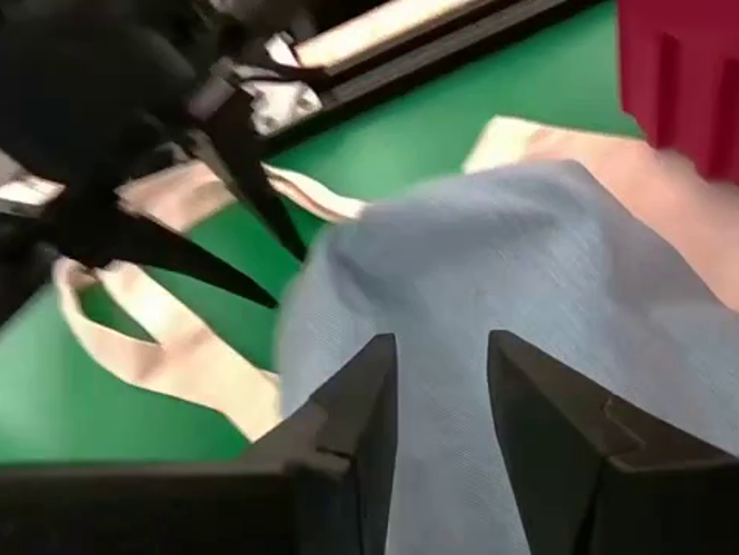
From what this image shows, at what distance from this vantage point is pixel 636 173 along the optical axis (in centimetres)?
25.9

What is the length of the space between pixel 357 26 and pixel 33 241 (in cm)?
36.6

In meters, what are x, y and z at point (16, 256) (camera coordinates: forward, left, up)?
(0.172, 0.119, 0.007)

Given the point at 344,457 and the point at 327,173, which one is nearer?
the point at 344,457

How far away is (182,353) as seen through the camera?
0.28 meters

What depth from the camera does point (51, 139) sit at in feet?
0.53

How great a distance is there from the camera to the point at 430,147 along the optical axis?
33.6 cm

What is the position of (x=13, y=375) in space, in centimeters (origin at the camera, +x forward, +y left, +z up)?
(32.0, 22.4, -6.1)

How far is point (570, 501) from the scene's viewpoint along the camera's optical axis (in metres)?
0.07

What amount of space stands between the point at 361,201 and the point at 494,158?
3.40 inches

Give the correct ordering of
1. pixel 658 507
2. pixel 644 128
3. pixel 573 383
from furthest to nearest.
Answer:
pixel 644 128 > pixel 573 383 > pixel 658 507

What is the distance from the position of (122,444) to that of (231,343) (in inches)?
2.85

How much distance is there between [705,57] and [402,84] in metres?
0.23

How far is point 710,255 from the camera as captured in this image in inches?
8.36

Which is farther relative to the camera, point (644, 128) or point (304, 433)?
point (644, 128)

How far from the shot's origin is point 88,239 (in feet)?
0.60

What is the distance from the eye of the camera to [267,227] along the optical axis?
0.27 metres

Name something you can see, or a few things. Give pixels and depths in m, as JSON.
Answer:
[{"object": "white tote bag", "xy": [190, 363], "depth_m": 0.278}]
